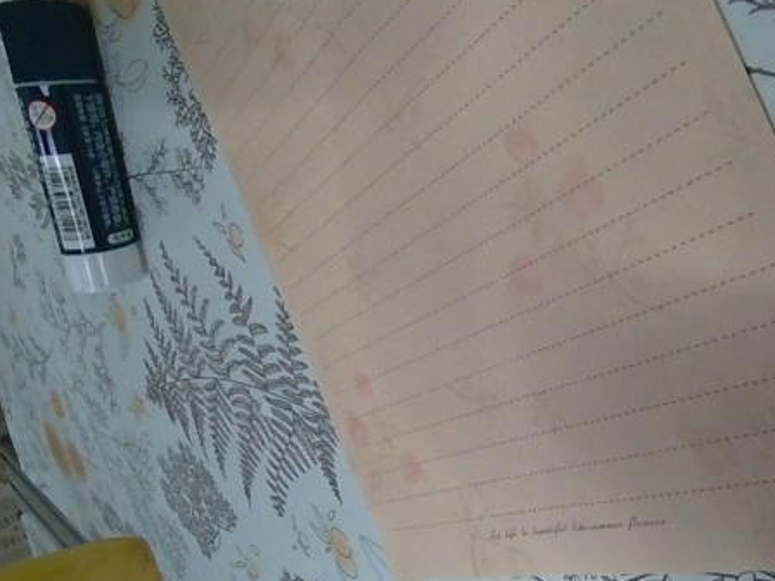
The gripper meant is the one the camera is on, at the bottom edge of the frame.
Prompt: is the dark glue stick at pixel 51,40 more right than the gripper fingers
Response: no

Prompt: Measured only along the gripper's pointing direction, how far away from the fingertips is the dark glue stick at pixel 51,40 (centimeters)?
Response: 16.5

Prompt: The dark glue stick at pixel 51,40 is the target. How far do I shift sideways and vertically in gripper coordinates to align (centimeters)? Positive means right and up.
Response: -14.1, 5.9

